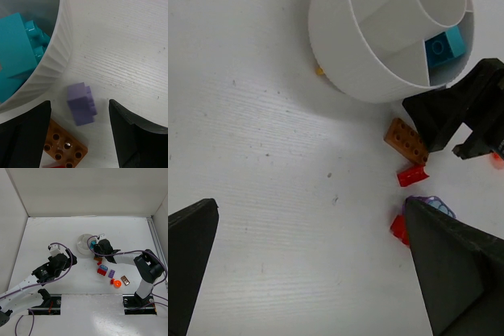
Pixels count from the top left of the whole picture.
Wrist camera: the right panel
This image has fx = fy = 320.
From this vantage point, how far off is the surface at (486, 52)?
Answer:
47.7 cm.
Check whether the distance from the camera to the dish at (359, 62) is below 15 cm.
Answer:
No.
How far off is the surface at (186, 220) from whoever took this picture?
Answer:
11.6 cm.
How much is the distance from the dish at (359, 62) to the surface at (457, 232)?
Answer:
19.7 cm.
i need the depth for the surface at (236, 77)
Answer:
28.6 cm.
